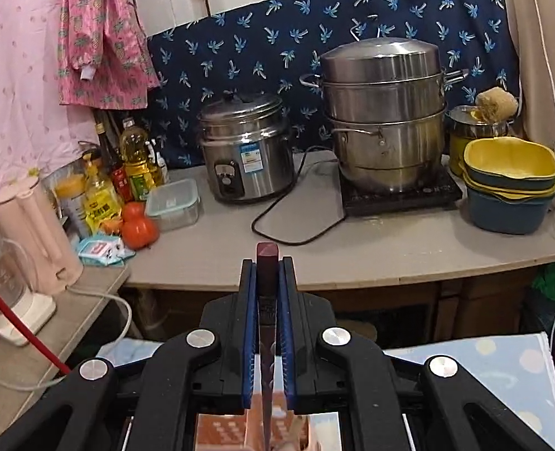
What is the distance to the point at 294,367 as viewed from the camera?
0.078 meters

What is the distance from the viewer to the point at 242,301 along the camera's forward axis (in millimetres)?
98

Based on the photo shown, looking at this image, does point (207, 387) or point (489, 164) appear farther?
point (489, 164)

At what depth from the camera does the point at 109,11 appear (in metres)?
0.830

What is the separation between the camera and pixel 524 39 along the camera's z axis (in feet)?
2.136

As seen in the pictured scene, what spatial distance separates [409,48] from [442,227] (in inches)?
14.89

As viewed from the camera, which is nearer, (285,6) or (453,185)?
(453,185)

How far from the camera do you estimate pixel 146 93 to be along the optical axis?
101.2cm

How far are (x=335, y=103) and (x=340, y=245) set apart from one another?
30.4 centimetres

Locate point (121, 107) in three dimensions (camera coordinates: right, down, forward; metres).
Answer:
(-0.532, -0.391, 1.045)

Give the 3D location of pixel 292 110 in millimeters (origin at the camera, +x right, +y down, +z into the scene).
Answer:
(48, -369, 1068)

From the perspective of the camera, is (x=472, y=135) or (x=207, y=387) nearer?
(x=207, y=387)

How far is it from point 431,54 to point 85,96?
98.5 centimetres

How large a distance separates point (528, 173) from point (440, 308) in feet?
1.281

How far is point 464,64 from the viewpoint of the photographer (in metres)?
0.821

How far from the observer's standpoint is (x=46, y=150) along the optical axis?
2.964 ft

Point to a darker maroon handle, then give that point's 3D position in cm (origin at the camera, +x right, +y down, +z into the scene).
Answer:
[268,260], at (-0.3, 1.2, 11.6)

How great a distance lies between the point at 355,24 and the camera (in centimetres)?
86.8
